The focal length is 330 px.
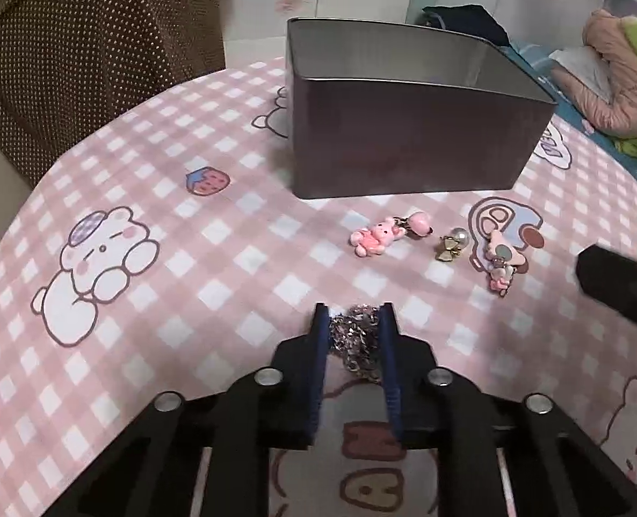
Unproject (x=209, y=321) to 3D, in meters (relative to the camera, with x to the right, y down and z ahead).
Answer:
(-0.045, 0.026, 0.130)

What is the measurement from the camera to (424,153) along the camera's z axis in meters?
0.151

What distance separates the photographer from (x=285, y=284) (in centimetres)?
14.1

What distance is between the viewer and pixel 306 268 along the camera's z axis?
14.6 centimetres

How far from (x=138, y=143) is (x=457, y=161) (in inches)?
7.96

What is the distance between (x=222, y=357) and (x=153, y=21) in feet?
1.723

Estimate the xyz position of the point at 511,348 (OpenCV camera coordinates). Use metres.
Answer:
(0.085, 0.042, 0.125)

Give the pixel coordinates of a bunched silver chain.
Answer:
[355, 341]

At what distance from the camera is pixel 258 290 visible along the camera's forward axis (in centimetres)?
13.9

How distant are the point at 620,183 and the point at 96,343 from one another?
1.294ft

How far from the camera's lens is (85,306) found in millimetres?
127

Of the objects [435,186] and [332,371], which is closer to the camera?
[332,371]

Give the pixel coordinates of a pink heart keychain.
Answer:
(500, 261)

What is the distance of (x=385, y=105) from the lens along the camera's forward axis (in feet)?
0.411

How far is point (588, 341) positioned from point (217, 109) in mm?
278

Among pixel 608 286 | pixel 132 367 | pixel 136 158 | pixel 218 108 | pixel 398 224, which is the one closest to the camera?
pixel 608 286

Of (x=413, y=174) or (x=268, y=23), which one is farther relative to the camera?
(x=268, y=23)

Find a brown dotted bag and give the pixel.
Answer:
[84, 43]

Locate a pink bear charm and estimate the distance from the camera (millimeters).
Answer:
[377, 235], 150 millimeters

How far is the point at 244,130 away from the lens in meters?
0.200

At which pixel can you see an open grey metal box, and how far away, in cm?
(406, 140), 14.2 cm

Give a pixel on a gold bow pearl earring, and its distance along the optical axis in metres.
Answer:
(452, 246), 0.149 metres

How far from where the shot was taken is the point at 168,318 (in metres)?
0.129
